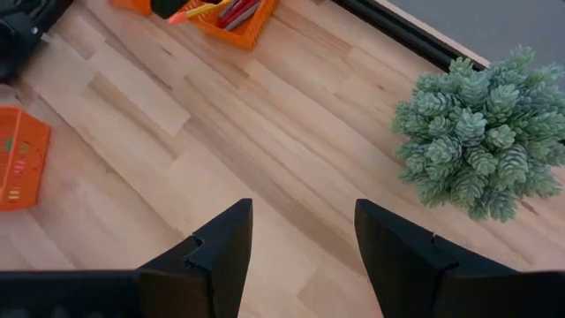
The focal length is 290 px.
[INFO] fingertips to the plant at pixel x=479, y=119 along approach axis (centimetres): 12
[INFO] the plant at pixel x=479, y=119 sideways correction (centimetres): 14 to the right
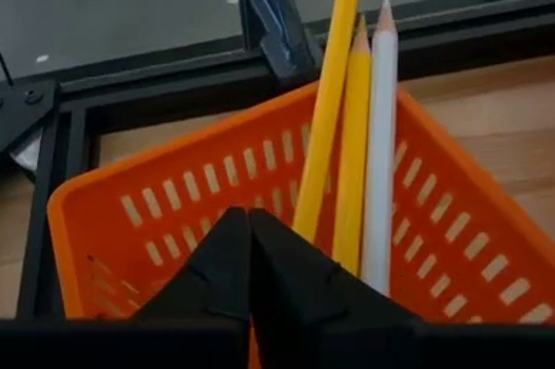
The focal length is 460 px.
[INFO] fingertips to the yellow pencil at pixel x=355, y=116 along approach axis (centimetres): 3
[INFO] the yellow pencil at pixel x=355, y=116 sideways correction (centimetres): 3 to the right
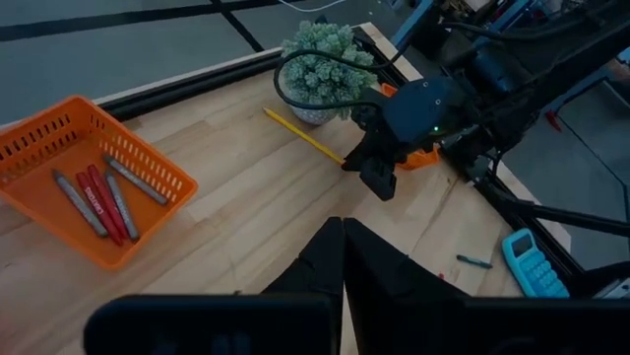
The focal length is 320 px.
[INFO] fingertips to the orange bin at pixel x=60, y=141 along approach axis (centimetres): 22
[INFO] the long yellow pencil at pixel x=270, y=112 sideways correction (centimetres): 9 to the left
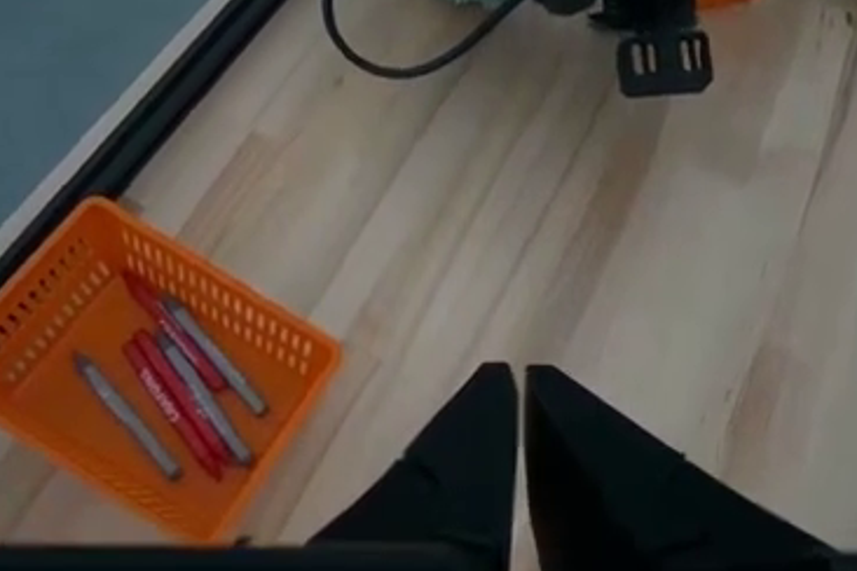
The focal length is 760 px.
[INFO] fingertips to the crayon bin at pixel x=64, y=312 along approach axis (centimetres): 27
[INFO] the crayon bin at pixel x=64, y=312 sideways correction (centimetres): 22 to the left
